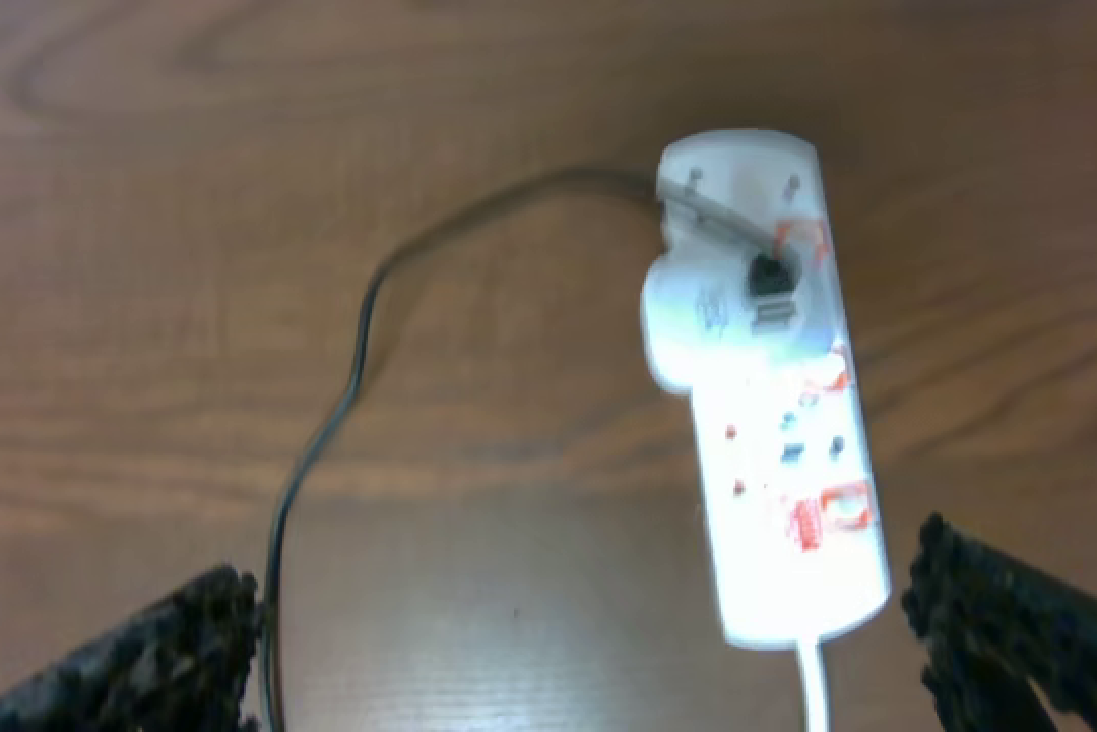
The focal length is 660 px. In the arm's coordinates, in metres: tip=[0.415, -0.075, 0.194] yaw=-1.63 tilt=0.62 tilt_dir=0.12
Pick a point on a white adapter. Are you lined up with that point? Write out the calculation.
White adapter: at (740, 303)
Where the gripper would land if it went straight down: (616, 526)
Offset right in the image ≈ 0.047 m
Offset up in the image ≈ 0.081 m
Image right, in the arm's axes = (cos(yaw), sin(yaw)) = (cos(-1.63), sin(-1.63)) = (-0.059, -0.998)
Image up, in the arm's axes = (-sin(yaw), cos(yaw)) = (0.998, -0.059)
Move = offset right × image right + offset up × image up = 0.047 × (-0.059, -0.998) + 0.081 × (0.998, -0.059) = (0.078, -0.052) m
Target = tip + move = (0.415, -0.075) + (0.078, -0.052) = (0.493, -0.127) m
Distance to move = √(0.078² + (-0.052)²) = 0.094 m
Lined up (within 0.02 m)? 0.094 ≥ 0.02, so no
